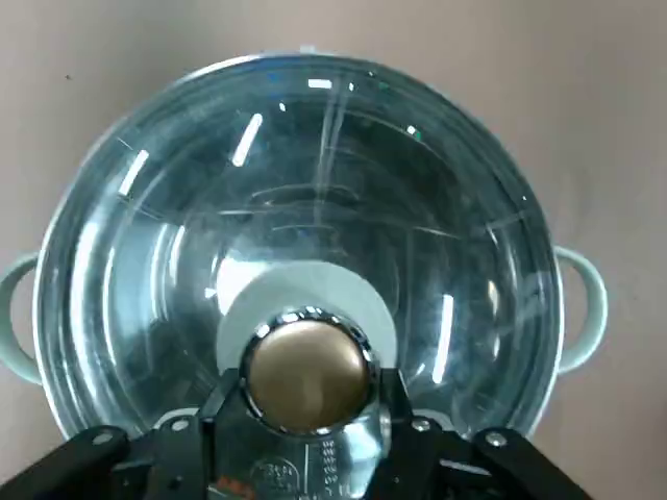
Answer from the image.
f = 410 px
Which is more close to camera, point (16, 344) or point (409, 236)?
(a) point (409, 236) (b) point (16, 344)
=> b
Is point (599, 244) nearer the camera than point (71, 267) is?
(a) Yes (b) No
=> b
I want to know how far point (443, 117) is from the camera.
(a) 20.7 centimeters (b) 44.5 centimeters
=> a
